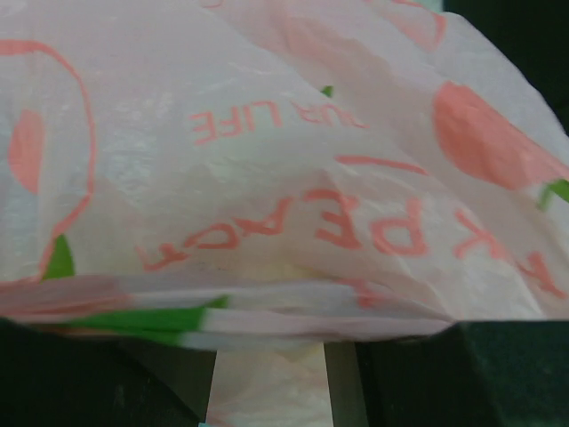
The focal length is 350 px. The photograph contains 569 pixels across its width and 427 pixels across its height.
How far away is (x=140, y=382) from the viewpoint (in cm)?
5.2

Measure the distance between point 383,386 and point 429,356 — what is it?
0.054 ft

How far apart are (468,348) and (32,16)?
0.285 metres

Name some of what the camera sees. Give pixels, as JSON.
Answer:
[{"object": "bag", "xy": [284, 160]}]

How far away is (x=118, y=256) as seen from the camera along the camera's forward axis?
0.161 meters

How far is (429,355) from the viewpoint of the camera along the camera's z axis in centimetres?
3.1

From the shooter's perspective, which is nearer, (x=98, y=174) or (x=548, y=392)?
(x=548, y=392)

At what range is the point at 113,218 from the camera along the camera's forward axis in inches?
6.52

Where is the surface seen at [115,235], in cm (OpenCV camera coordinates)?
(-8.1, 0.8, 16.3)

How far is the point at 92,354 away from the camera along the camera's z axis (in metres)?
0.042

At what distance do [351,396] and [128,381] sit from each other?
0.118ft

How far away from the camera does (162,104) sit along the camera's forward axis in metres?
0.190

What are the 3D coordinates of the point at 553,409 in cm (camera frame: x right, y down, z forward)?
(2.2, 1.6, 2.8)

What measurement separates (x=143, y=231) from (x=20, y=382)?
13.9 cm

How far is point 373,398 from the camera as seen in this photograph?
0.050 metres

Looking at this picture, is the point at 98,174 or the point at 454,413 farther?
the point at 98,174

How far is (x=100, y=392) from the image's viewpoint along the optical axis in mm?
45
